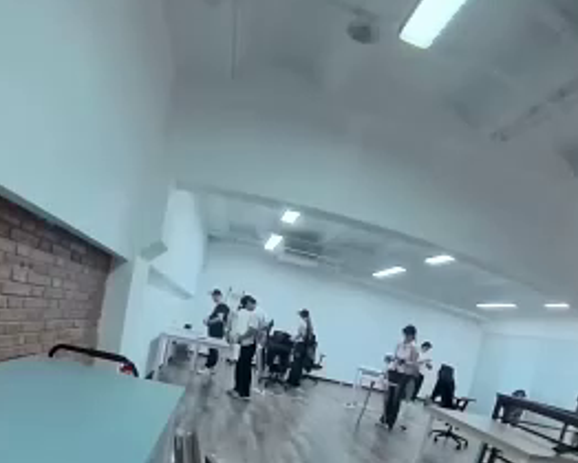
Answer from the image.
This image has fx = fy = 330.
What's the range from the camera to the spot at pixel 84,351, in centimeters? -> 133.7 cm
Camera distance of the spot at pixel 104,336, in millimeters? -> 2122 mm
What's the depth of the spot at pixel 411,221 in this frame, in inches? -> 117.6 in
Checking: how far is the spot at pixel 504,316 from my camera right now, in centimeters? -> 574.7 cm
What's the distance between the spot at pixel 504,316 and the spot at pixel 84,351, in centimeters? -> 670.8 cm
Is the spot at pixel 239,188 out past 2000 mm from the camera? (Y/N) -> Y
